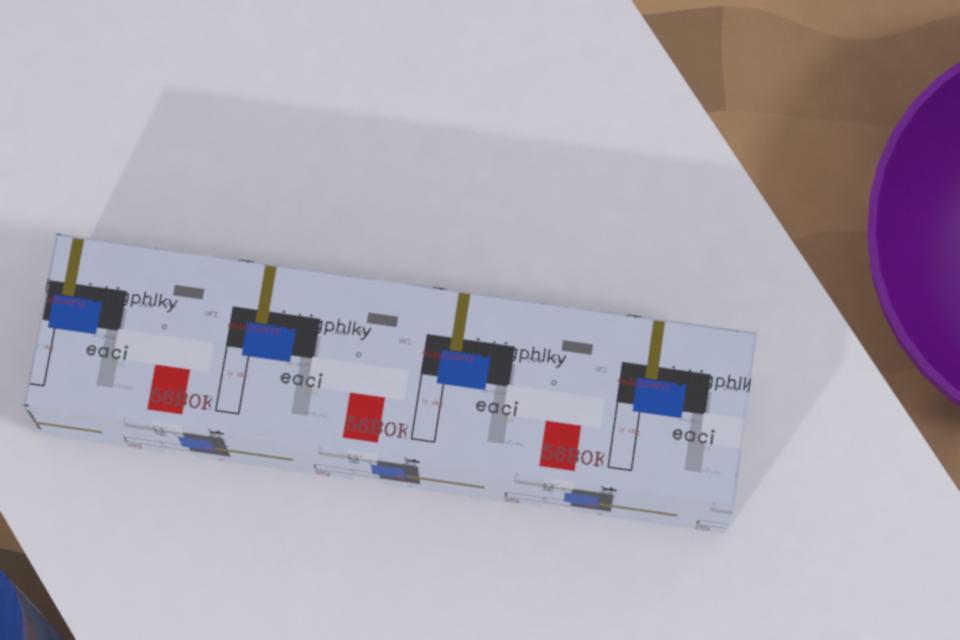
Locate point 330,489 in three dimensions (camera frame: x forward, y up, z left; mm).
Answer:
(858, -46, 41)

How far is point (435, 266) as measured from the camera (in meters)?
0.87

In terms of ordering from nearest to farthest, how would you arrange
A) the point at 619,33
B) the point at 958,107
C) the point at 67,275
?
1. the point at 67,275
2. the point at 619,33
3. the point at 958,107

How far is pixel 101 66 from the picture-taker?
88.9 centimetres

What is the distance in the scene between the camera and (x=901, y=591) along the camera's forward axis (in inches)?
33.44

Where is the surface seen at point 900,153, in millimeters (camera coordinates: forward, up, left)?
(1142, 60, -152)

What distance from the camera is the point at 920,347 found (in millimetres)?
1139

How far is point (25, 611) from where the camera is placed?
104.1 cm

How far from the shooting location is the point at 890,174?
1140 millimetres

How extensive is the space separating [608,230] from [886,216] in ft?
0.96

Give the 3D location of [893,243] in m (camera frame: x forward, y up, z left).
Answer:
(1.150, 0.028, -0.151)

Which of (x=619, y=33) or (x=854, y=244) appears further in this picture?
(x=854, y=244)

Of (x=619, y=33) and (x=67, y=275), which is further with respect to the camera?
(x=619, y=33)

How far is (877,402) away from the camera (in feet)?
2.83

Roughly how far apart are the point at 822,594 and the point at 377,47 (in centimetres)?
19.7

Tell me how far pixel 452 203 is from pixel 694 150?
69 mm

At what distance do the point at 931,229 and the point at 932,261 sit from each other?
0.039ft

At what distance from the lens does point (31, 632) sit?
1046 millimetres

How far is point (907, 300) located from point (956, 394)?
5.9 cm

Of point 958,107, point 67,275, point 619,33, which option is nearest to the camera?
point 67,275

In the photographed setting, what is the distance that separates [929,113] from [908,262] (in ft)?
0.18

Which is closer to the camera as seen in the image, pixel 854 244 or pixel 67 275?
pixel 67 275

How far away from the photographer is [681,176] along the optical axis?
879 mm
